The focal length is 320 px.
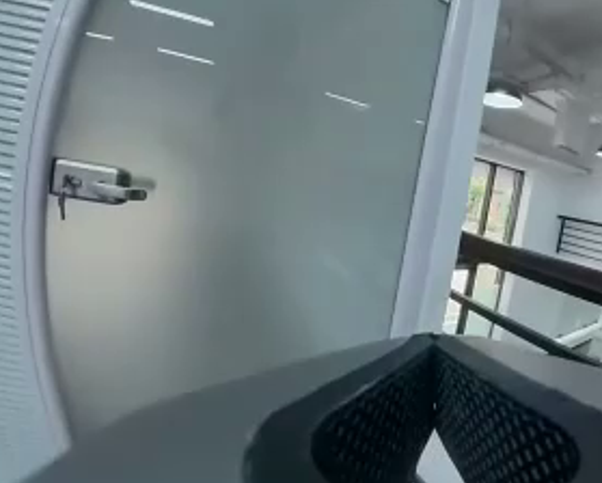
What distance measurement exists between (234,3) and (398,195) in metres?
0.610

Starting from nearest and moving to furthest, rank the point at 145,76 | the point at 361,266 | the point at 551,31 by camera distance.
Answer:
the point at 145,76 → the point at 361,266 → the point at 551,31

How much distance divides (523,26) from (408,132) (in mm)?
3368

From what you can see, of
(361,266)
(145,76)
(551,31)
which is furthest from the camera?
(551,31)

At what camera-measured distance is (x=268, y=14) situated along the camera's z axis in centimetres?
65.1

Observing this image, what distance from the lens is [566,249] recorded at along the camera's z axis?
15.200 ft

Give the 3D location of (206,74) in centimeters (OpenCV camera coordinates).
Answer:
(-22.0, -33.8, 67.0)

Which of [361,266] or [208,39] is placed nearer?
[208,39]

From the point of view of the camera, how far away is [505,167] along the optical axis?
462.5 cm

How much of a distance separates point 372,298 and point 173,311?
0.492 m

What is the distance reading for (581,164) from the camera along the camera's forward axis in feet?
13.320

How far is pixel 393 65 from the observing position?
2.410ft

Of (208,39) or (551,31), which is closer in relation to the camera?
(208,39)

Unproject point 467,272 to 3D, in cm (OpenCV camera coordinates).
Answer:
(254.9, 57.9, 473.9)

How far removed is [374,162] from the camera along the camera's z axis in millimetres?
798

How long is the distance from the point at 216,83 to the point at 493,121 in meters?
4.655

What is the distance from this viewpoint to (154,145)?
693mm

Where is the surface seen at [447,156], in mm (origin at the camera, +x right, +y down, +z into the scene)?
(371, -219, 767)

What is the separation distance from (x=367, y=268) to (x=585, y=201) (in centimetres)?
583.2

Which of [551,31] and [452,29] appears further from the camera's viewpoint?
[551,31]

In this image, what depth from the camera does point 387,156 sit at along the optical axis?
80.1 centimetres

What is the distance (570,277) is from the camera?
1.948 feet

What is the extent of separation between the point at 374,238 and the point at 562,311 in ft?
23.239
